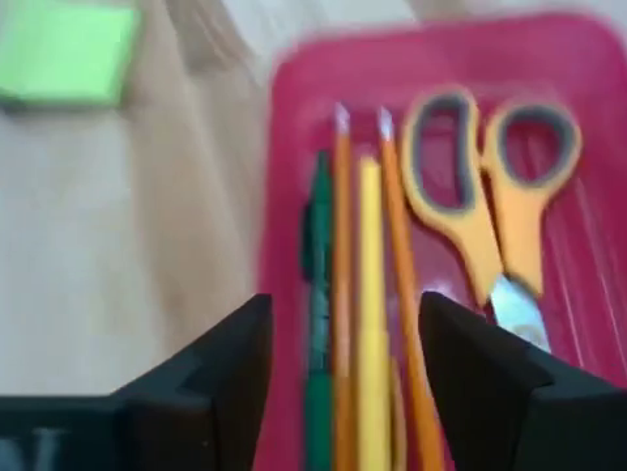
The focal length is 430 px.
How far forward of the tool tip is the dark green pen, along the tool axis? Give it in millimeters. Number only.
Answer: 76
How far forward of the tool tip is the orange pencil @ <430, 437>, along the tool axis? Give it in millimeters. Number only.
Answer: 13
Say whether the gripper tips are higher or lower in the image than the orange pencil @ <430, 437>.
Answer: higher
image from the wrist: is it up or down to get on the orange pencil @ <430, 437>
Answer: down
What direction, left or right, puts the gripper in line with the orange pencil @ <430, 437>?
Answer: right
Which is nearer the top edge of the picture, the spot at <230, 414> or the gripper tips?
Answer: the gripper tips
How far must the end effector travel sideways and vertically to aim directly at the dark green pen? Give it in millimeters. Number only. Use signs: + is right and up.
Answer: [-4, +4]
